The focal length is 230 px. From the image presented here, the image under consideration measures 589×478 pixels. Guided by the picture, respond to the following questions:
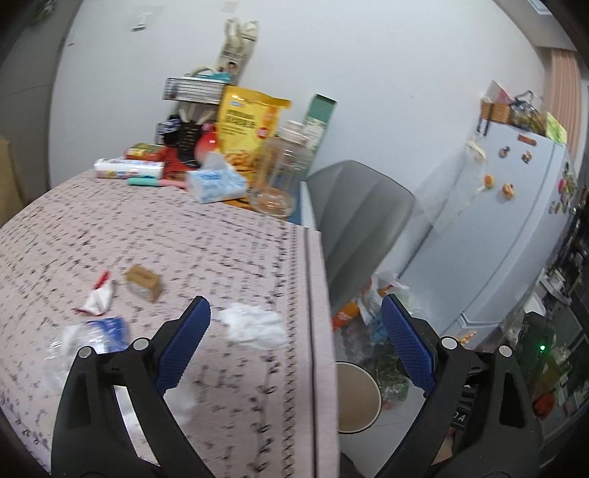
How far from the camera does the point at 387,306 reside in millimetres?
107

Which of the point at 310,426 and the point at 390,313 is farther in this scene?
the point at 310,426

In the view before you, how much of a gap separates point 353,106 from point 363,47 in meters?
0.290

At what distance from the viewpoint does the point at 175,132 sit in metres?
0.734

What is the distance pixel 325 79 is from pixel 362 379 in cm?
110.8

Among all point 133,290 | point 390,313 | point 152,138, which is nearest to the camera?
point 390,313

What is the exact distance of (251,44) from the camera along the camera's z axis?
2.126ft

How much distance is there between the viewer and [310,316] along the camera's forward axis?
323 millimetres

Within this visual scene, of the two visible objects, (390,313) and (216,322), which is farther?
(216,322)

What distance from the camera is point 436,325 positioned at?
0.851 metres

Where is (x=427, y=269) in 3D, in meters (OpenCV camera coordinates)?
(0.694, 0.179, 1.026)

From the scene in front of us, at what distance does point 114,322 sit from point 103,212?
0.276 m

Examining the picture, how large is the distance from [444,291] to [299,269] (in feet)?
2.807

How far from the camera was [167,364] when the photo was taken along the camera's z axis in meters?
0.064

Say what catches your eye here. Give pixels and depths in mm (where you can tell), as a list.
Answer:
- table (221, 250): 381 mm
- red-white wrapper (96, 297)
- crumpled white tissue (254, 325): 237 mm

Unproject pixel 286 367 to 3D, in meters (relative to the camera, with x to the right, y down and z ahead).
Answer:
(-0.009, 0.158, 0.238)

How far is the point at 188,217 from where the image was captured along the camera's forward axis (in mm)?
423

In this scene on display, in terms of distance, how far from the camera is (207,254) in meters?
0.357
